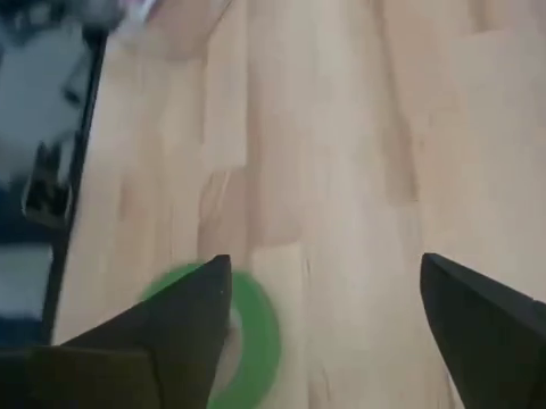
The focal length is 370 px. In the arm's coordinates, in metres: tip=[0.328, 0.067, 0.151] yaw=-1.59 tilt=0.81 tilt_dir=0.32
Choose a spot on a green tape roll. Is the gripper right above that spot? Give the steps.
Green tape roll: at (259, 378)
Where the gripper would land: (388, 321)
Error right in the image ≈ -0.089 m
Error up in the image ≈ -0.037 m
Image right, in the arm's axes = (cos(yaw), sin(yaw)) = (cos(-1.59), sin(-1.59)) = (-0.019, -1.000)
Image up, in the arm's axes = (-sin(yaw), cos(yaw)) = (1.000, -0.019)
Move = error right × image right + error up × image up = -0.089 × (-0.019, -1.000) + (-0.037) × (1.000, -0.019) = (-0.035, 0.090) m
Target = tip + move = (0.328, 0.067) + (-0.035, 0.090) = (0.293, 0.157) m
Length of the move = √((-0.035)² + 0.090²) = 0.097 m
Lined up (within 0.02 m)? 0.097 ≥ 0.02, so no
